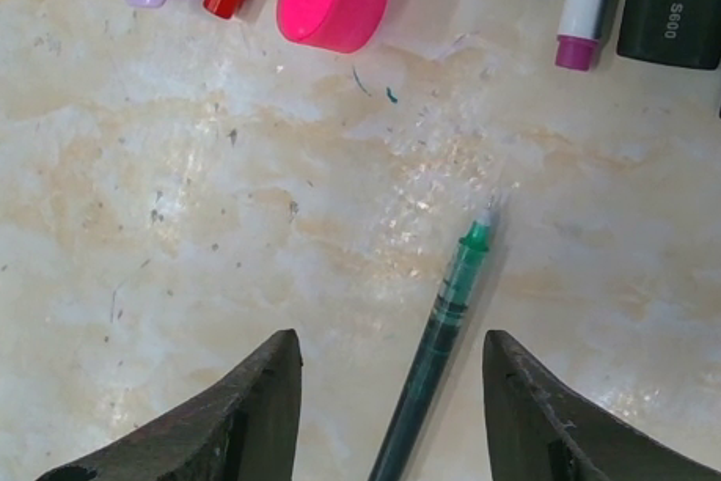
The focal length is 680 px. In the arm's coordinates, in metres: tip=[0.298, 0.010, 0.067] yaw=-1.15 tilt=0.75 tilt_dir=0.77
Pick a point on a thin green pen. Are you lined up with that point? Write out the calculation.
Thin green pen: at (472, 247)
Where the gripper would land if lowered straight down: (446, 295)
Offset right in the picture ≈ 0.008 m
Offset up in the picture ≈ 0.015 m
Picture right, in the arm's axes = (cos(yaw), sin(yaw)) = (cos(-1.15), sin(-1.15)) = (0.408, -0.913)
Picture up, in the arm's axes = (-sin(yaw), cos(yaw)) = (0.913, 0.408)
Move = offset right · picture right + offset up · picture up = 0.008 · (0.408, -0.913) + 0.015 · (0.913, 0.408) = (0.017, -0.001) m
Target = tip + move = (0.298, 0.010) + (0.017, -0.001) = (0.315, 0.009) m
Length of the move = √(0.017² + (-0.001)²) = 0.017 m
Lined up (within 0.02 m)? 0.017 < 0.02, so yes
